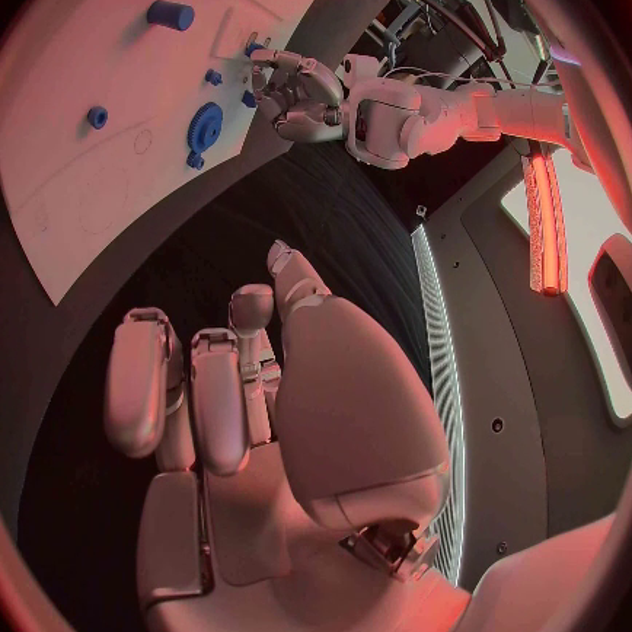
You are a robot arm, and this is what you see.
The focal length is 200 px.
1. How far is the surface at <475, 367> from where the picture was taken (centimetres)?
~115.3 centimetres
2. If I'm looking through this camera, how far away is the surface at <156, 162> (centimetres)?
~15.5 centimetres
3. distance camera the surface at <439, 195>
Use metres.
~2.389 metres
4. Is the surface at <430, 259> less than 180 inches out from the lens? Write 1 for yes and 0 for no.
1
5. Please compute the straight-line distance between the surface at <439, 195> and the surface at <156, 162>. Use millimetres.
~3258 millimetres
